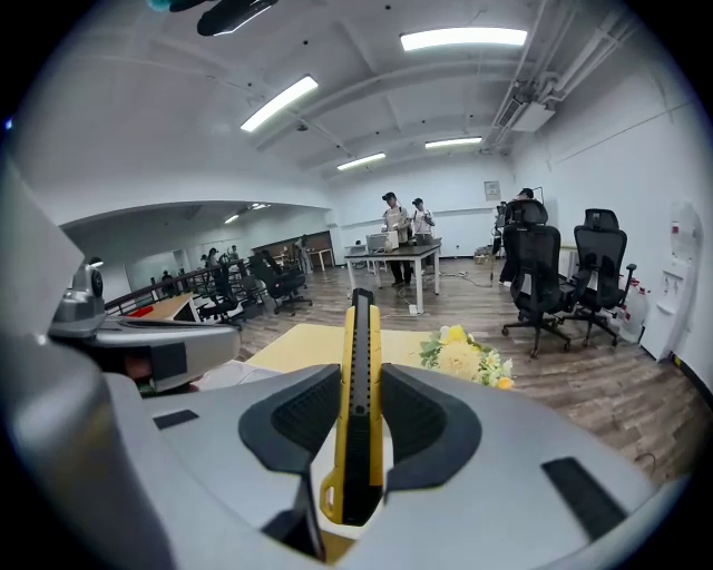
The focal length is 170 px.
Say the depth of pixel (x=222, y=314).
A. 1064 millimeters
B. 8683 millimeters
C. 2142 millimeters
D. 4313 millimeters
C
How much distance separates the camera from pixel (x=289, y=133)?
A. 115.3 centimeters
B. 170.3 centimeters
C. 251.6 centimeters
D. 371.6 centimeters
C
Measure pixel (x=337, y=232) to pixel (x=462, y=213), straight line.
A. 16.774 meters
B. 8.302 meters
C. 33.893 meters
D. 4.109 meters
D
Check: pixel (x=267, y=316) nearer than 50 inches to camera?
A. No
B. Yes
A
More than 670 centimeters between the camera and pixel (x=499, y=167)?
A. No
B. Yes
A
